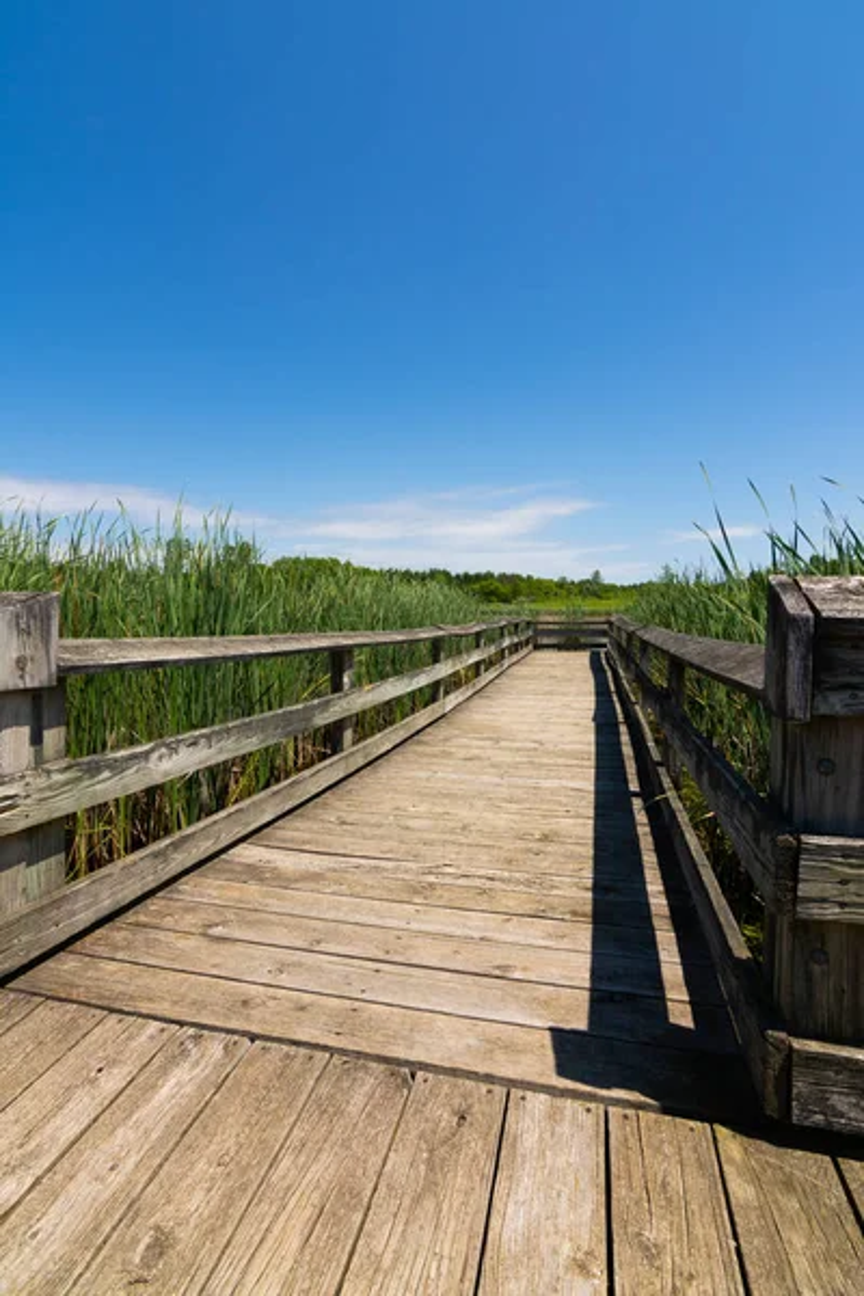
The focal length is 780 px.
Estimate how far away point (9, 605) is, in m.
2.227
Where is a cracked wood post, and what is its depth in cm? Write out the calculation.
Pixel: (342, 685)
Edge pixels: (335, 754), (342, 649)
Size in the image = √((342 − 335)² + (754 − 649)²) = 105 px
Physical size ≈ 62.4 cm
Depth = focal length × physical size / size in the image = 780 × 62.4 / 105 = 463.5 cm
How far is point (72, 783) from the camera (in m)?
2.405
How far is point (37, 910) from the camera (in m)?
2.379
